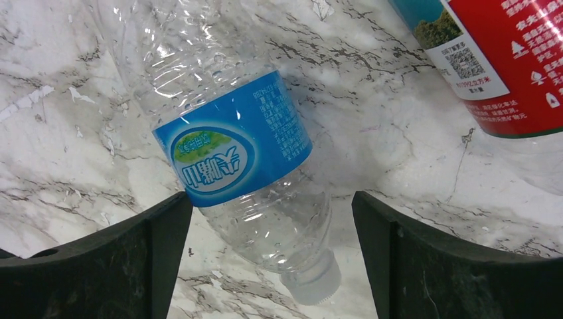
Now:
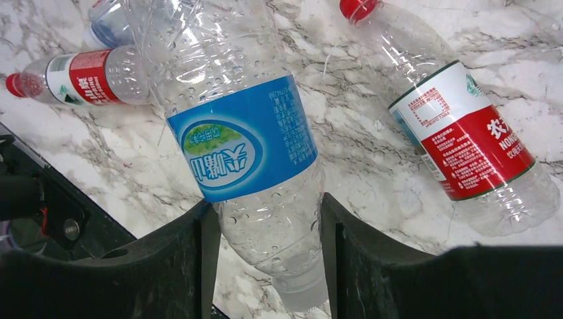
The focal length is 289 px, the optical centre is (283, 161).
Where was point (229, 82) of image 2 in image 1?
moved
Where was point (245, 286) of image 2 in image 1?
hidden
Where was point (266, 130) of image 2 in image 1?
moved
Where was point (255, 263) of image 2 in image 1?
moved
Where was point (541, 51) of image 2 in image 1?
out of view
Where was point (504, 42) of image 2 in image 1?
out of view
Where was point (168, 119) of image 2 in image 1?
moved
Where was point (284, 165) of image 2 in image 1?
moved
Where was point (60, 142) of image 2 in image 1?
out of view
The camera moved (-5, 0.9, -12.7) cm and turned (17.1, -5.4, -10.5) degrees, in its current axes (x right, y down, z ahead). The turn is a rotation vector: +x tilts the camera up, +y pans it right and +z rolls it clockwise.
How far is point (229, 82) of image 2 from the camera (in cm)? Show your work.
Same point in image 1: it moved, so can't triangulate
Estimated depth ≈ 10.4 cm
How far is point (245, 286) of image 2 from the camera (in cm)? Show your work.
Same point in image 1: hidden, so can't triangulate
Estimated depth ≈ 33.0 cm
